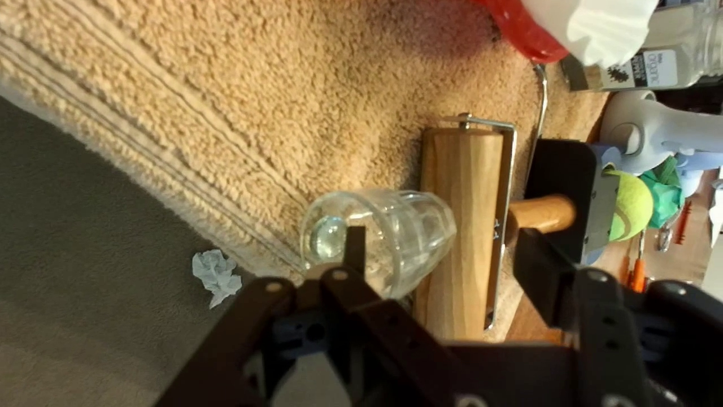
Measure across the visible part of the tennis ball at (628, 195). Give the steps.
Physical span ≈ 5.5 cm
Edge pixels: (627, 173), (632, 237)
Apparent span = √((632 − 627)² + (237 − 173)²) = 64 px
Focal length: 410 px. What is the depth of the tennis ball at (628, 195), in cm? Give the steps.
Depth = focal length × physical span ÷ apparent span = 410 × 5.5 ÷ 64 = 35.2 cm
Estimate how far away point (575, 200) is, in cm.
28.9
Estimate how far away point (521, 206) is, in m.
0.254
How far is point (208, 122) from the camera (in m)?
0.145
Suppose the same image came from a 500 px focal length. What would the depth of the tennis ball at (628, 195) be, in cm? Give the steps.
Depth = focal length × physical span ÷ apparent span = 500 × 5.5 ÷ 64 = 43.0 cm
